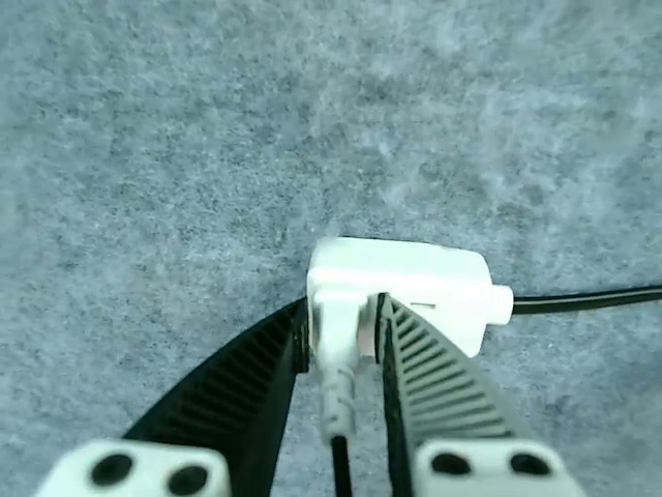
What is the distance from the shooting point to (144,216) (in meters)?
0.11

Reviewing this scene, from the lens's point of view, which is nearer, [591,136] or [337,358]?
[591,136]

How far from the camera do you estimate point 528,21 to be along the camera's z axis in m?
0.07

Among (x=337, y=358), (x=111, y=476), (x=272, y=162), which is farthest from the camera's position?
(x=337, y=358)

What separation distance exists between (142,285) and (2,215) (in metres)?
0.04

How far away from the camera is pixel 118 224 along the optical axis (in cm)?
11.4

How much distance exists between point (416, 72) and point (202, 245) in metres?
0.06

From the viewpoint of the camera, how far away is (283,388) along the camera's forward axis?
107 millimetres

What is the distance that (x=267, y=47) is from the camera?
83 mm

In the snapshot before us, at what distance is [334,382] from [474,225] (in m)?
0.05

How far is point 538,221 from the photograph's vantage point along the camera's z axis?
9.8 centimetres

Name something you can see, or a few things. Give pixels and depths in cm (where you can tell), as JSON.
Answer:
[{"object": "white outlet socket", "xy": [414, 281]}, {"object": "white plug", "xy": [336, 335], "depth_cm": 12.4}]

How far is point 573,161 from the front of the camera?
3.49 inches

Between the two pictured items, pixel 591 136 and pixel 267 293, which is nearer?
pixel 591 136

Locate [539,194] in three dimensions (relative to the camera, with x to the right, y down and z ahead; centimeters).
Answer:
(4.2, -1.1, 9.4)

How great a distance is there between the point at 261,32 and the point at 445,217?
0.05 metres

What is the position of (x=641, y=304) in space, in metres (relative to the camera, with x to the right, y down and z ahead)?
(0.071, 0.013, 0.107)

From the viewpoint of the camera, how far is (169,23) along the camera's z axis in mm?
83
